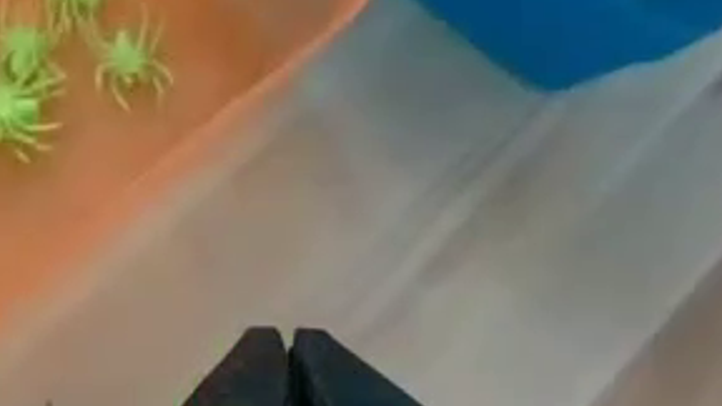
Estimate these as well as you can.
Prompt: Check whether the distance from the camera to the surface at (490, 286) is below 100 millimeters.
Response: no

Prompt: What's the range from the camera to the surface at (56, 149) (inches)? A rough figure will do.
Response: 9 inches

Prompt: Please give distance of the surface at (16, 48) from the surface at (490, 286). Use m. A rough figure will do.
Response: 0.17 meters

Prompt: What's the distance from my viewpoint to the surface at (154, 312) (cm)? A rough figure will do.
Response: 24 centimeters

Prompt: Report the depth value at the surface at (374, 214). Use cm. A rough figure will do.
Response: 27 centimeters

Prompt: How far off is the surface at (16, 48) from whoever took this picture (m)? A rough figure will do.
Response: 0.24 meters

